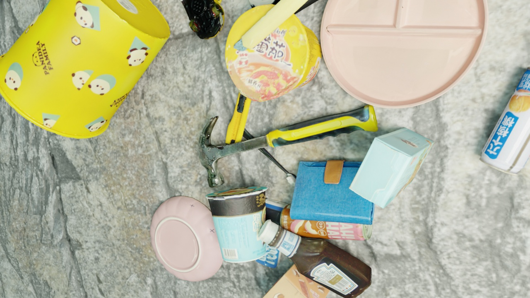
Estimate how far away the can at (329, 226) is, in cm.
64.5
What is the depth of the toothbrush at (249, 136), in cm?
70.1
